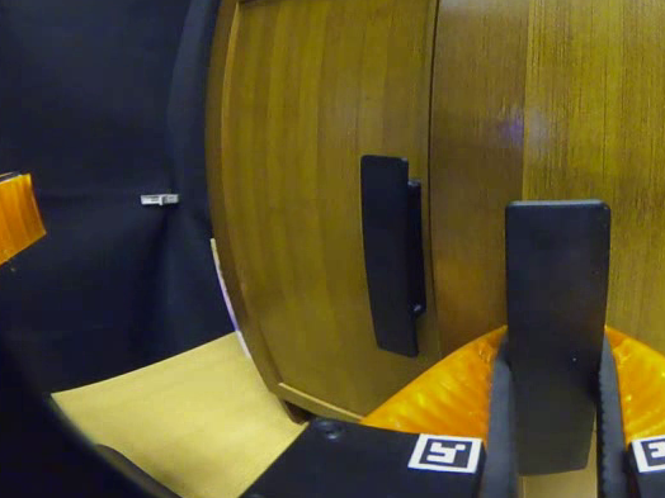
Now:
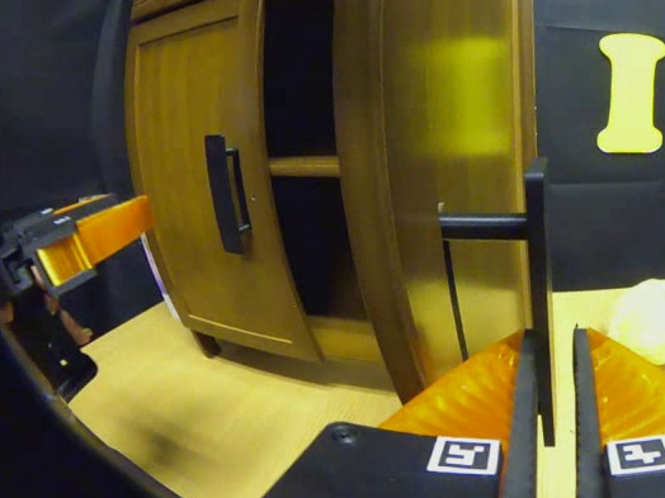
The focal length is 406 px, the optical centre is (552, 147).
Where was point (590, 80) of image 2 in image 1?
out of view
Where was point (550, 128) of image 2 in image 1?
out of view
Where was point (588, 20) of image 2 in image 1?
out of view
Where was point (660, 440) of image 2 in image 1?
on the gripper
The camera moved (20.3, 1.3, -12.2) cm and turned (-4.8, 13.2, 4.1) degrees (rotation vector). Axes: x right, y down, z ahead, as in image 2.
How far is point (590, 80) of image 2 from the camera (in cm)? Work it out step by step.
Match in image 1: out of view, so can't triangulate
Depth by eye ≈ 93.0 cm
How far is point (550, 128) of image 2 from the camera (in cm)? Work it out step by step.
Match in image 1: out of view, so can't triangulate
Depth by eye ≈ 93.3 cm
